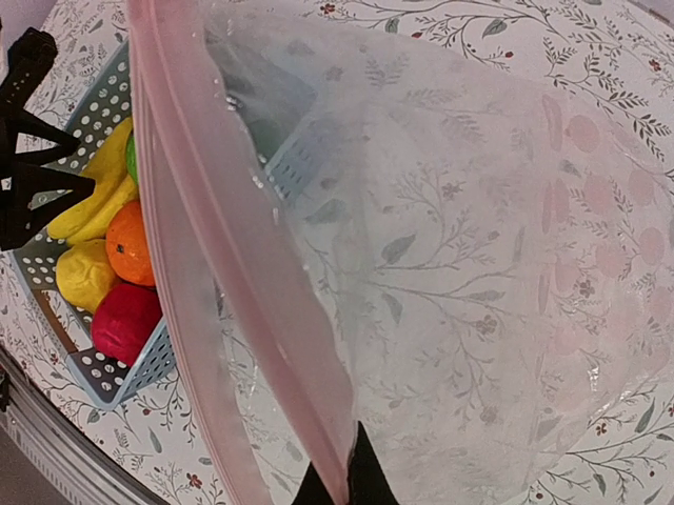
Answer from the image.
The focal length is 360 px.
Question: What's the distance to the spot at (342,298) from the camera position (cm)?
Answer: The spot at (342,298) sits about 27.4 cm away.

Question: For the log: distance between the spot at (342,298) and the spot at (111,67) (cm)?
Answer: roughly 28.6 cm

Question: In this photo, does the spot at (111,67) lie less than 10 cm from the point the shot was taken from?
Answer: no

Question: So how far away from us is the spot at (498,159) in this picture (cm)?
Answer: 25.8 cm or so.

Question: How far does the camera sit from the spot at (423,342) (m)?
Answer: Approximately 0.261 m.

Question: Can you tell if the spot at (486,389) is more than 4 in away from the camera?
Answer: yes

